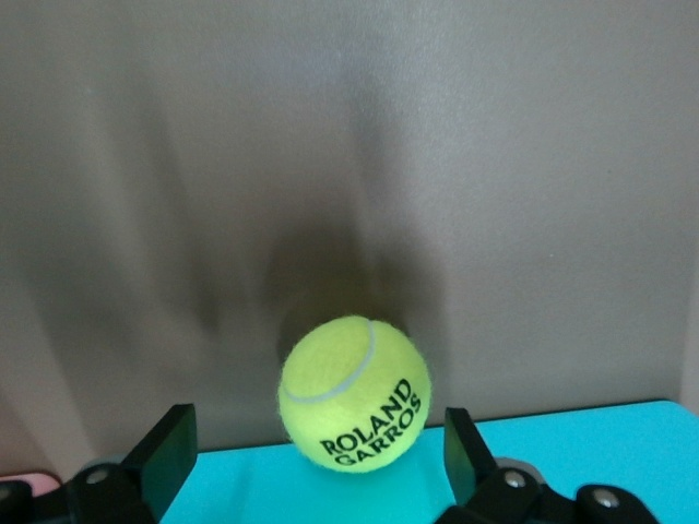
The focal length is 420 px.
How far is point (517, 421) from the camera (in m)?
0.228
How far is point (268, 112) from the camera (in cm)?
18.5
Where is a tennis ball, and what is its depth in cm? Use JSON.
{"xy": [355, 388], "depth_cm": 16.2}
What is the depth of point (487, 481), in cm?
10.4
